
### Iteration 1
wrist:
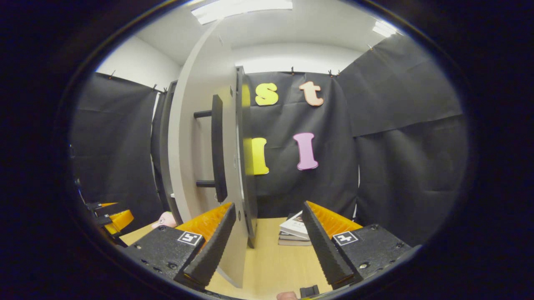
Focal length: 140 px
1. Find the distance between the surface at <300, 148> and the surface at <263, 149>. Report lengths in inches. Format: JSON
{"result_in": 9.6}

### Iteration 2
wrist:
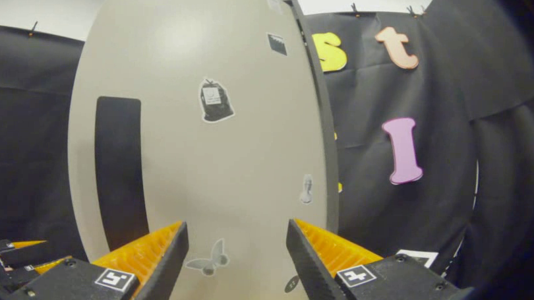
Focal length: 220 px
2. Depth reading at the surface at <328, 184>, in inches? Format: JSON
{"result_in": 13.9}
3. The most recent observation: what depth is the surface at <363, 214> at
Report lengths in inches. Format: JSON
{"result_in": 28.6}
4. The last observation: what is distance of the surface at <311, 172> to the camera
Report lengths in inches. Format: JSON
{"result_in": 12.8}
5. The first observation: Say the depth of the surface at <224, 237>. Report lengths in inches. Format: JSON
{"result_in": 3.7}
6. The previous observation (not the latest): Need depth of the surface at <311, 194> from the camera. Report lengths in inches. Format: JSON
{"result_in": 33.8}
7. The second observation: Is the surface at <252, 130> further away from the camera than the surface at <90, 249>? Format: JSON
{"result": true}
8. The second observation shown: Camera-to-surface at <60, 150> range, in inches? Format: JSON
{"result_in": 26.6}
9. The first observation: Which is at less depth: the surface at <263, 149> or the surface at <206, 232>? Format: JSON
{"result": "surface at <206, 232>"}
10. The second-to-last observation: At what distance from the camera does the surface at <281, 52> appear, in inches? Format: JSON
{"result_in": 36.2}
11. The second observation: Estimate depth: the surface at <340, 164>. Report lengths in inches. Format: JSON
{"result_in": 30.9}
